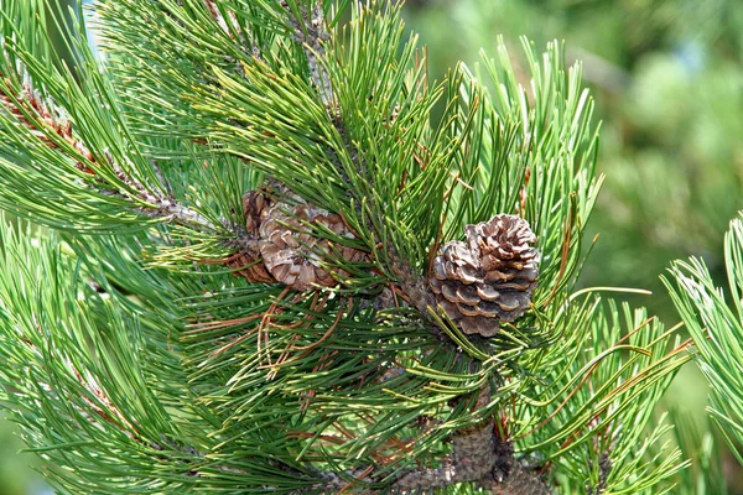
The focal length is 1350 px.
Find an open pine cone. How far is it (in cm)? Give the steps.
Location: (290, 240)
Endpoints: (245, 218), (347, 272)
Apparent size = sqrt((347 - 245)^2 + (272 - 218)^2) = 115 px
Real size ≈ 6.1 cm
Distance from the camera = focal length * real size / apparent size = 1350 * 6.1 / 115 = 71.6 cm
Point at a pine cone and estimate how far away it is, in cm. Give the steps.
Location: (487, 275)
Endpoints: (456, 322), (523, 219)
Apparent size = sqrt((523 - 456)^2 + (322 - 219)^2) = 123 px
Real size ≈ 6.4 cm
Distance from the camera = focal length * real size / apparent size = 1350 * 6.4 / 123 = 70.2 cm
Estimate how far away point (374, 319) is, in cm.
73.7
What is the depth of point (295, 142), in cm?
67.2
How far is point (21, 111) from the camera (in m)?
0.725
